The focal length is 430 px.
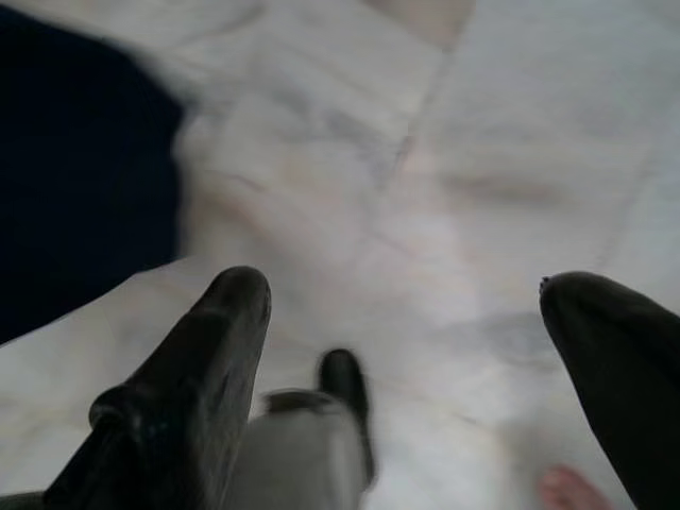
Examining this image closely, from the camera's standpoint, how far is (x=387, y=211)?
64.9 centimetres

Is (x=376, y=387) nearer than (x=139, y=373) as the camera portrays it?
No

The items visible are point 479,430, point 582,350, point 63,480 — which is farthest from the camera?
point 479,430

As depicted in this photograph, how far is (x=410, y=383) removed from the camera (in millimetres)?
616

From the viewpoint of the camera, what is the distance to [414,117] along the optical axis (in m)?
0.66

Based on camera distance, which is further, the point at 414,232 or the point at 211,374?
the point at 414,232

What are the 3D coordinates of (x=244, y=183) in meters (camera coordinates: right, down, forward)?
(-0.151, -0.105, 0.683)

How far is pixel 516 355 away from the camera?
607mm

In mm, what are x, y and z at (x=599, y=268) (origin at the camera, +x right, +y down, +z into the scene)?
(378, 28, 617)

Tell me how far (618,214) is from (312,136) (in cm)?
47.2

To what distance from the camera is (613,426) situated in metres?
0.08

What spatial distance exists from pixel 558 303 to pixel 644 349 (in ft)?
0.09

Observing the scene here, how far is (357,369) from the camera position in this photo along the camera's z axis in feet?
2.02

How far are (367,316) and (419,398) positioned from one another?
0.456 feet

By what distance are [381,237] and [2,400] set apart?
70.3cm

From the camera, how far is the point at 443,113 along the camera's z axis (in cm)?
65.5

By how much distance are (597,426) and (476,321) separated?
0.56m

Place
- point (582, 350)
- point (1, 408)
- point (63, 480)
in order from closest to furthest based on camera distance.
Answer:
point (63, 480) → point (582, 350) → point (1, 408)

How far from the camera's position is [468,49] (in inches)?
26.22

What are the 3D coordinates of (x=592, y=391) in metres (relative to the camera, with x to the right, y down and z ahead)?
(0.050, 0.028, 0.084)

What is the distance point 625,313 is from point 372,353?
56.8 centimetres

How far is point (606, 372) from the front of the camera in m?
0.08

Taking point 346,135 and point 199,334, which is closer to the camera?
point 199,334
